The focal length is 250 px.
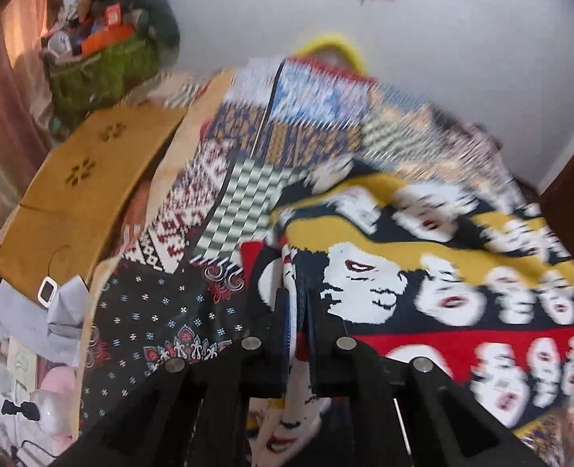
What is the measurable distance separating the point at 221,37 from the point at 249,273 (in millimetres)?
1349

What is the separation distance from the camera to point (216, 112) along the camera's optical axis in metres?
0.42

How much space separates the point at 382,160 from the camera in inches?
15.13

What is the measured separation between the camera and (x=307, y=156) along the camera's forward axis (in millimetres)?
396

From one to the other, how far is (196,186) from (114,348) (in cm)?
23.4

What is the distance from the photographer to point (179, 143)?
1.298ft

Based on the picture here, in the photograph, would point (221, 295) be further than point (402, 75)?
No

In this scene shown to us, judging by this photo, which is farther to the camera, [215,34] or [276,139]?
[215,34]

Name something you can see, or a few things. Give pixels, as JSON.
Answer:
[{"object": "face-print garment", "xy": [437, 264]}]

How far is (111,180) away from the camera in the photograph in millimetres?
360

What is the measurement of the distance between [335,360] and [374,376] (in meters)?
0.02

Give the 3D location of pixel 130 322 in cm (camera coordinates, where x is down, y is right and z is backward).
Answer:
(7.7, -13.8, -17.5)

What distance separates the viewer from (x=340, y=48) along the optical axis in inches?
38.84

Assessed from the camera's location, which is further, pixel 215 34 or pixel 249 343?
pixel 215 34

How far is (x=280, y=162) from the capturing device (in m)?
0.39

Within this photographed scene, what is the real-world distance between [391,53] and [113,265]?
141.9cm

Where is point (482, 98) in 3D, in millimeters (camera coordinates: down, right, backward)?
(-831, 1176, -976)

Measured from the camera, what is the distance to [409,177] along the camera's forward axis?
0.35 m
